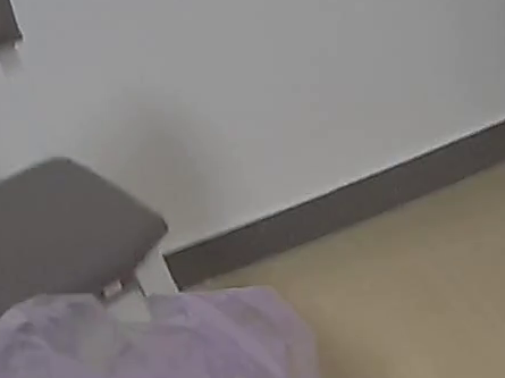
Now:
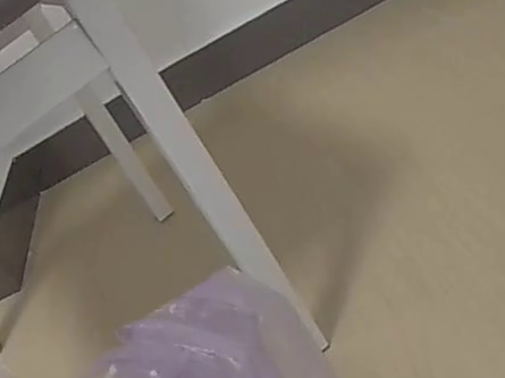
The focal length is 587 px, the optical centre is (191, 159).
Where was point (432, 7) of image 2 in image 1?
[426, 228]
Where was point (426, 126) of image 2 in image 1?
[405, 351]
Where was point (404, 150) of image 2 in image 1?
[383, 371]
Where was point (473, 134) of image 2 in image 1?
[445, 366]
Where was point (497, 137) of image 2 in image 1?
[465, 373]
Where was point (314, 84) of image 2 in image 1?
[311, 287]
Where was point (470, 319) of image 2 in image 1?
out of view
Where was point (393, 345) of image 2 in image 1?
out of view
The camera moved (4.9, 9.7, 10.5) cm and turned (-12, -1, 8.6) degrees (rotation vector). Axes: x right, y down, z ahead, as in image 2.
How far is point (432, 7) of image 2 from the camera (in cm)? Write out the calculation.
Match in image 1: (426, 228)
Lens distortion: too large to triangulate
Depth by eye ~ 93.2 cm
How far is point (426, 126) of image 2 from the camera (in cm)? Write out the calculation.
Match in image 1: (405, 351)
Lens distortion: too large to triangulate
Depth by eye ~ 71.5 cm
